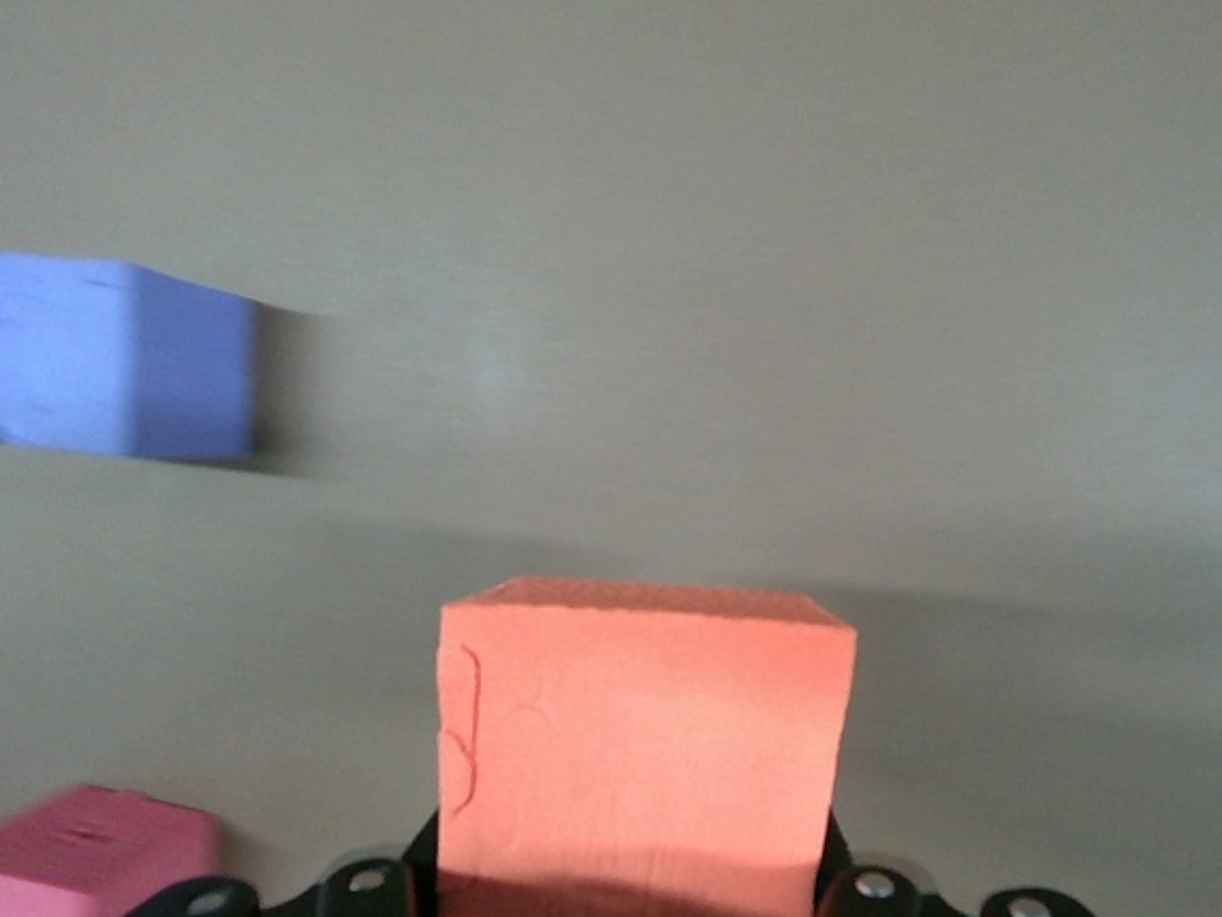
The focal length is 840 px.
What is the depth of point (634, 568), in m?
0.30
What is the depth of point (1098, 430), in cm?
27.4
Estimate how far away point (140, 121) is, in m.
0.30
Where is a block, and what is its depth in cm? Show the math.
Pixel: (125, 361)
Opposite edges: (119, 453), (131, 264)
Apparent size = √((131 − 119)² + (453 − 264)²) = 189 px
Real size ≈ 5.7 cm
Depth = focal length × real size / apparent size = 840 × 5.7 / 189 = 25.3 cm
